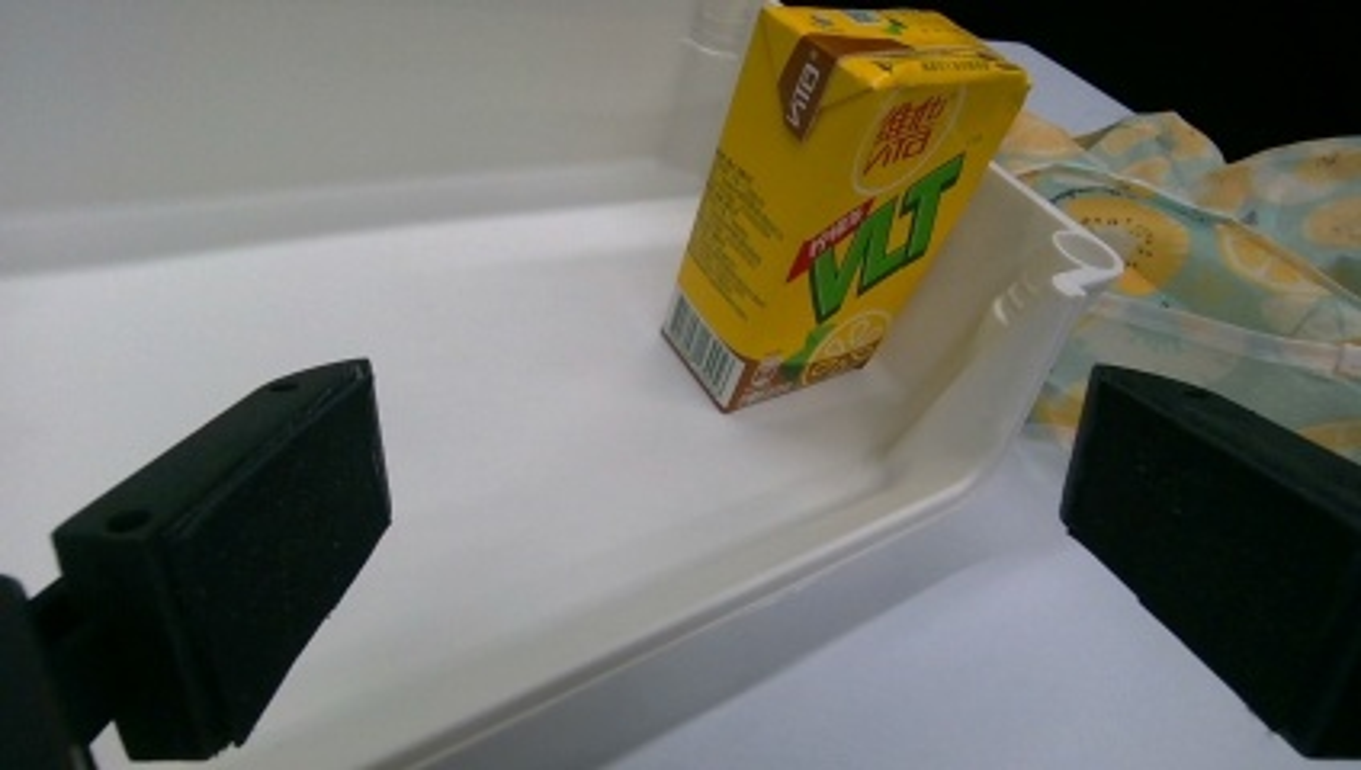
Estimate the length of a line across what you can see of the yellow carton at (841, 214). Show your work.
Physical size ≈ 7.3 cm
Edges: (710, 173), (940, 246)
Size in the image = √((940 − 710)² + (246 − 173)²) = 241 px
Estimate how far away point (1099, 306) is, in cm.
20.9
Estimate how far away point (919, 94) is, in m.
0.159
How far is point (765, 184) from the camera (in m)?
0.178
